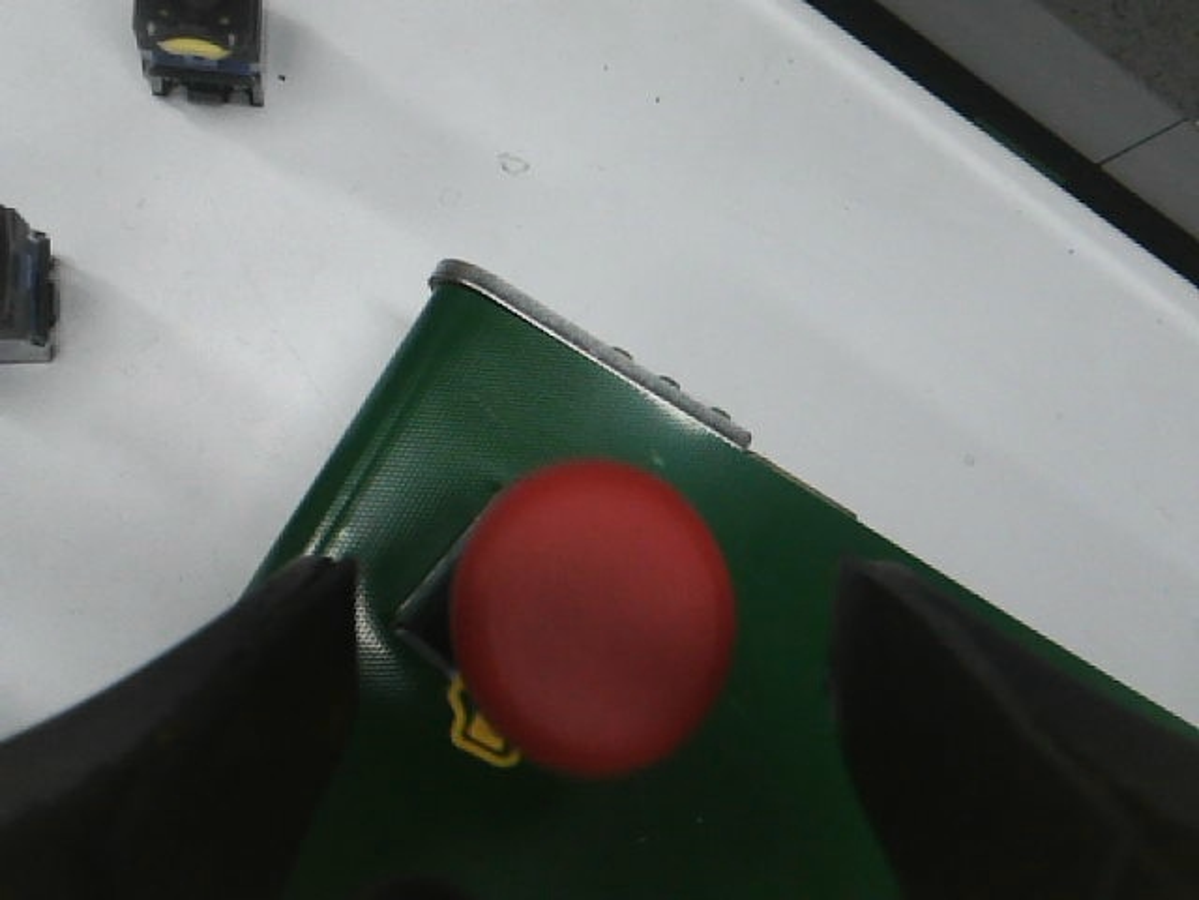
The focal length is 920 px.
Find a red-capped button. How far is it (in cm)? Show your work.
Pixel: (592, 623)
Edges: (592, 462), (592, 775)
Span in the image = 775 − 462 = 313 px
Actual span ≈ 4.5 cm
Depth = focal length × actual span ÷ span in the image = 920 × 4.5 ÷ 313 = 13.2 cm
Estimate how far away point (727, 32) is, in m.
0.315
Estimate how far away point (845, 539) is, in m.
0.215
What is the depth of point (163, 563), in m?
0.236
